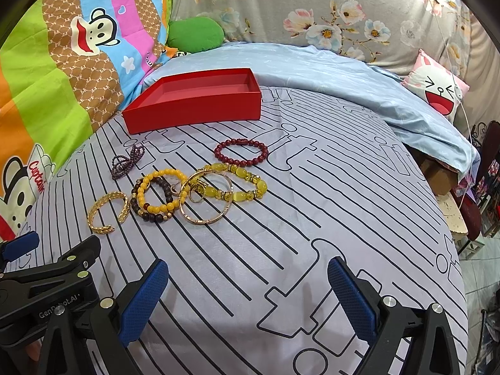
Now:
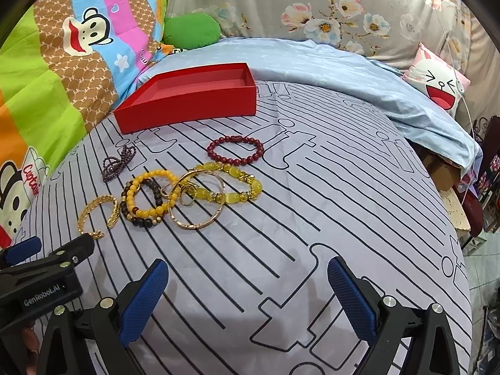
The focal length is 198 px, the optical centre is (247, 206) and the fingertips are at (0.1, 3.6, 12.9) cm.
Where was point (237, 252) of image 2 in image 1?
[245, 245]
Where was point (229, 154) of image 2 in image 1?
[235, 156]
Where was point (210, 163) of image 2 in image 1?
[217, 163]
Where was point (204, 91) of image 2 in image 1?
[210, 95]
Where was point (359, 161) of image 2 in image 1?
[358, 164]
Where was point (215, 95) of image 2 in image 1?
[220, 99]
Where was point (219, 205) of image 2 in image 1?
[227, 202]
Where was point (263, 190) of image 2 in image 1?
[268, 190]
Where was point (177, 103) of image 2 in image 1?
[183, 106]
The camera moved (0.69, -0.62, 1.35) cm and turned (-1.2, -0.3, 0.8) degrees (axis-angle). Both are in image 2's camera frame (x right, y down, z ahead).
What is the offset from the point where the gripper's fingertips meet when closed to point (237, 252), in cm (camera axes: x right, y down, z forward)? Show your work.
Same point in image 1: (245, 245)
Lens distortion: small
Without the rotation = (245, 245) rotated by (1.2, 0.3, -0.8) degrees = (247, 241)
Disparity in y = 241 - 252 = -11 px
Pixels from centre = 241 - 206 = 35 px
Depth = (focal length * move down - pixels from centre * move ahead) / disparity = (198 * (-0.62) - 35 * 1.35) / (-11) = (-122.76 - 47.25) / (-11) = -170.01 / (-11) = 15.5 cm
Right of the camera = (x - centre x) * depth / focal length = (237 - 247) * 15.5 / 198 = -0.8 cm
Down from the camera = (y - centre y) * depth / focal length = (252 - 206) * 15.5 / 198 = 3.6 cm
From the fingertips = (right, down, depth) - fingertips = (-0.8, 3.6, 15.5) - (0.1, 3.6, 12.9) = (-0.9, 0.0, 2.6) cm
Between the fingers? no
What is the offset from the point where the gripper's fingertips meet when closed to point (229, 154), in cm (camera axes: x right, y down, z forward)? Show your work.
Same point in image 1: (235, 156)
Lens distortion: small
Without the rotation = (235, 156) rotated by (1.2, 0.3, -0.8) degrees = (235, 152)
Disparity in x = 235 - 229 = 6 px, too small to triangulate
Estimated depth ≈ 23.2 cm
Right of the camera = (x - centre x) * depth / focal length = (229 - 247) * 23.2 / 198 = -2.1 cm
Down from the camera = (y - centre y) * depth / focal length = (154 - 206) * 23.2 / 198 = -6.1 cm
From the fingertips = (right, down, depth) - fingertips = (-2.1, -6.1, 23.2) - (0.1, 3.6, 12.9) = (-2.2, -9.7, 10.3) cm
Between the fingers? no
